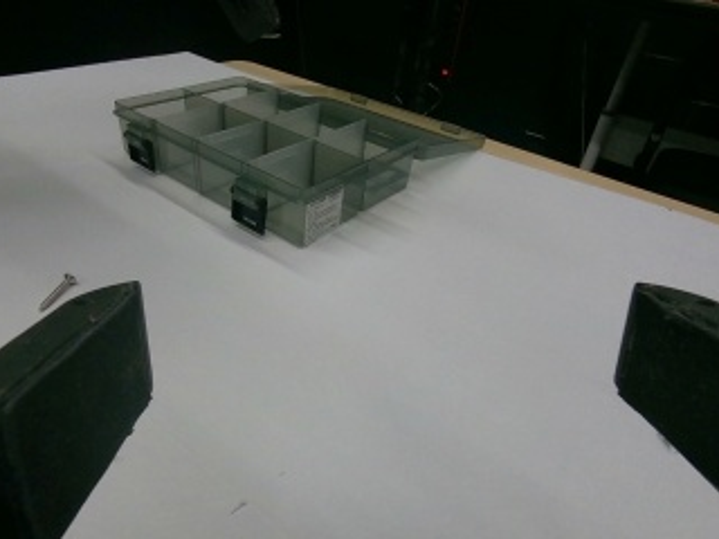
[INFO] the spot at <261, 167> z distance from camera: 0.31 m
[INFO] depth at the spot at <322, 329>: 0.24 m
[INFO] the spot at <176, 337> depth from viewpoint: 0.23 m
